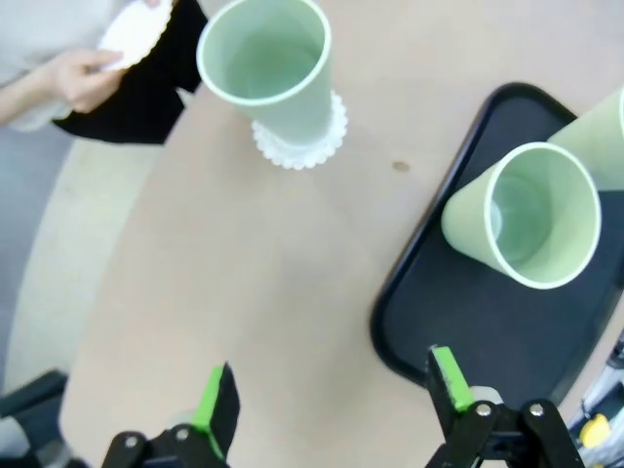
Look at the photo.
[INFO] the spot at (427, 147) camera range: 0.339 m
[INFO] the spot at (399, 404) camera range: 0.351 m
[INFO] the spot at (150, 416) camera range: 0.392 m
